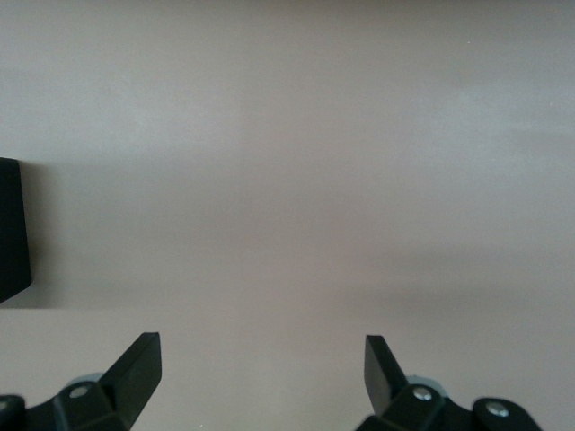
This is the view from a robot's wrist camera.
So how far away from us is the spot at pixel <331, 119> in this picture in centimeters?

around 56.8 centimetres

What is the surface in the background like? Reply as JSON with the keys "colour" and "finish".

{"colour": "pale grey-beige", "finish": "smooth, slightly shiny"}

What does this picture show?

It shows two black gripper fingers with metal screws over a plain, pale surface, with part of a black object at the left edge.

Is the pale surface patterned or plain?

Plain, with soft shadows and faint reflections

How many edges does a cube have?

A cube has 12 edges.

